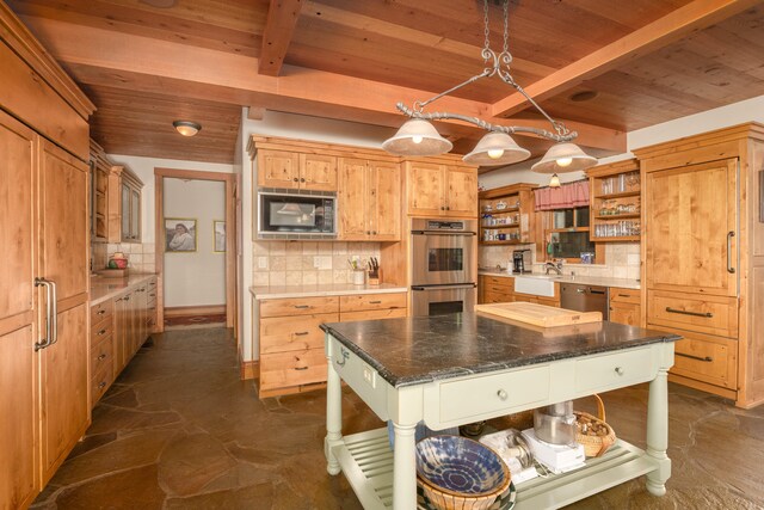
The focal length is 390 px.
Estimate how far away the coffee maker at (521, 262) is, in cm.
558.2
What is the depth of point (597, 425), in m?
1.919
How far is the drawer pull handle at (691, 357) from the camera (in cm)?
322.9
